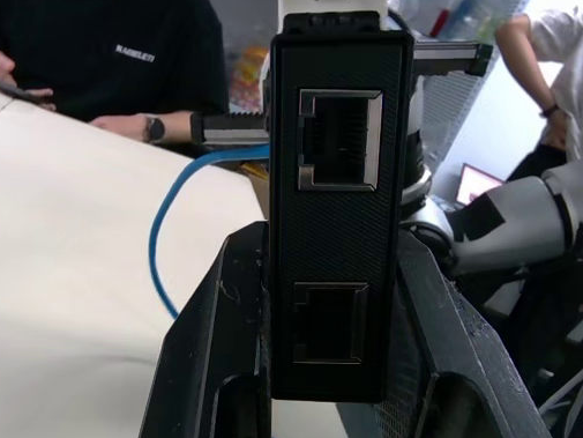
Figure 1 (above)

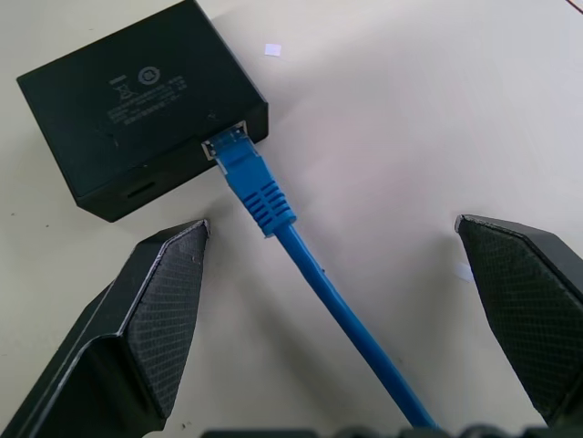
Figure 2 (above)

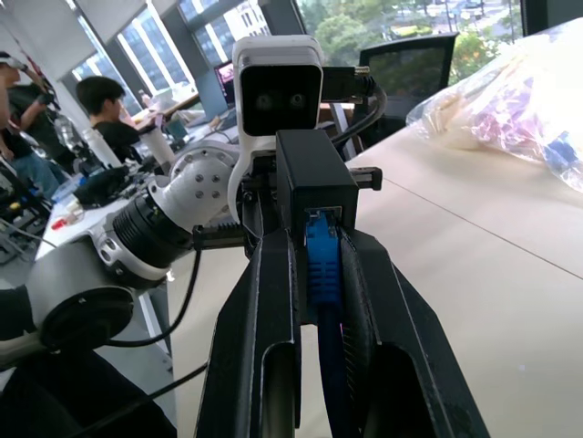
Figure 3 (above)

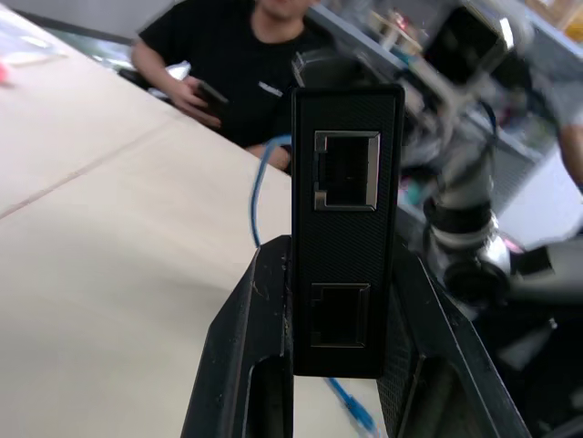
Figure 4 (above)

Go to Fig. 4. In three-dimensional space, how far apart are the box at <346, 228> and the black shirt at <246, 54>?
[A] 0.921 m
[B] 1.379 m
[A]
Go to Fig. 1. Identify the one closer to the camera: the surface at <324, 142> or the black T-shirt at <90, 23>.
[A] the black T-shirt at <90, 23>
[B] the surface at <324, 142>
[B]
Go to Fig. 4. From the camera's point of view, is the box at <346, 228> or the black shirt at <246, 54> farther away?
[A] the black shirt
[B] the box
[A]
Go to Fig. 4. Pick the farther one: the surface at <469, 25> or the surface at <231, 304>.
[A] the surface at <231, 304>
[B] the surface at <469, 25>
[B]
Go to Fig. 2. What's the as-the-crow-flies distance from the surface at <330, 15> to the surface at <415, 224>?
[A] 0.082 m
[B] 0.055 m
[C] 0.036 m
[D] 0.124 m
[A]
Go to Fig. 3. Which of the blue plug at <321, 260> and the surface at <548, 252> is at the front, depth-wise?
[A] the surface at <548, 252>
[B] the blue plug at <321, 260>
[B]
